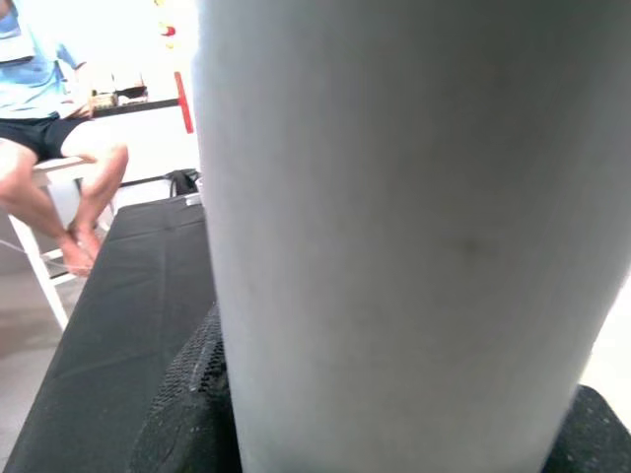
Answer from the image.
1. Out of point (453, 406) and point (161, 326), which is closer in?
point (453, 406)
2. I want to know how far point (366, 213) is from the camera. In centimetres, please. Leave out the unit.
5.2
3. What's the range from the camera to point (435, 276)? In centimetres, please. Leave out the unit.
5.4
